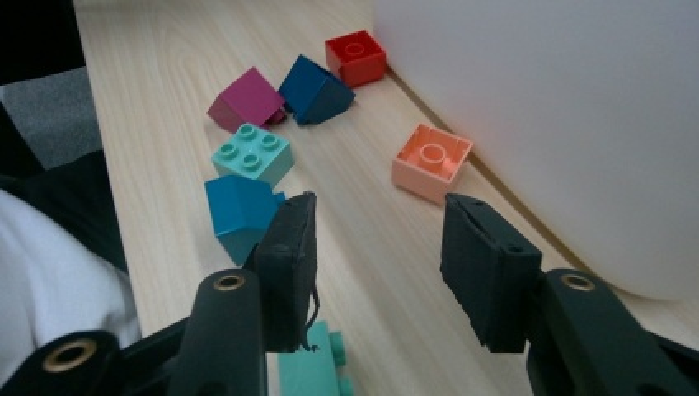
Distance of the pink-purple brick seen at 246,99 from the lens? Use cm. 21.3 cm
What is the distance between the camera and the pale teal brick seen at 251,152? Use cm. 18.9 cm
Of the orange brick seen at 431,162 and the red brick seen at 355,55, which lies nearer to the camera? the orange brick
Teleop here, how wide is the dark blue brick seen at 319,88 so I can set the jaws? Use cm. 4.0 cm
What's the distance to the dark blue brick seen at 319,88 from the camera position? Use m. 0.213 m
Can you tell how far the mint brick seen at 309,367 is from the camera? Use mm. 120 mm
